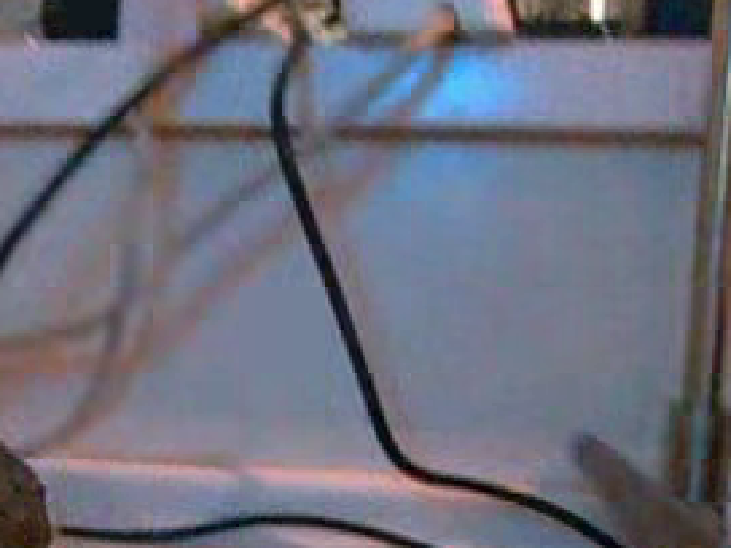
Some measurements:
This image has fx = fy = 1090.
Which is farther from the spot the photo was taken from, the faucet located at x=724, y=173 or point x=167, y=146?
point x=167, y=146

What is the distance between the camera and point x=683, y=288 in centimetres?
~47.1 cm

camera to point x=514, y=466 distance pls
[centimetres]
~49.3 cm

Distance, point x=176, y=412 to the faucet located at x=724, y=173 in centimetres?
~27.0 cm

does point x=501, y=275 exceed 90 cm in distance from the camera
no

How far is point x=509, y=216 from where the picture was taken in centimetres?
~48.0 cm

